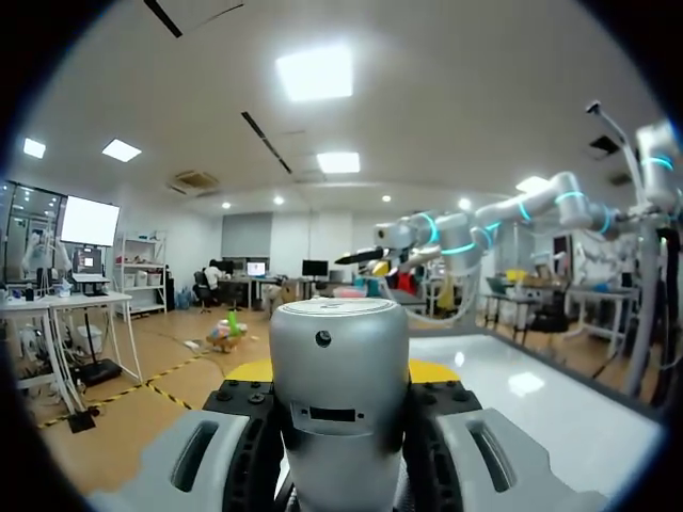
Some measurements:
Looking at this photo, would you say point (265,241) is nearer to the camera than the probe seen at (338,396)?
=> No
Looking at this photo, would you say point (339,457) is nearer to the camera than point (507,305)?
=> Yes
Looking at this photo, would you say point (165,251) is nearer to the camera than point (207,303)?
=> Yes
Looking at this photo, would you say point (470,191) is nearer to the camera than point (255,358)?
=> No
